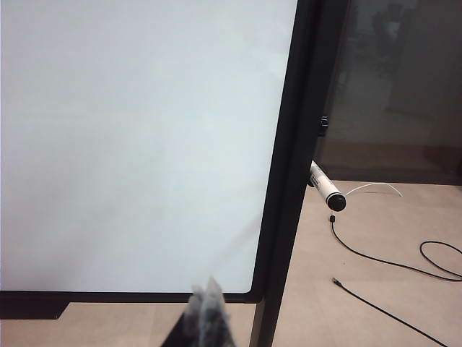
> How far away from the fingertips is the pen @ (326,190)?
8.1 inches
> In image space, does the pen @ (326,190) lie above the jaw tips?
yes
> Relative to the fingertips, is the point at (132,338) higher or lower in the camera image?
lower
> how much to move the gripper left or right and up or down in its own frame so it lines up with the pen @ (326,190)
right: 3.3 inches, down: 3.1 inches
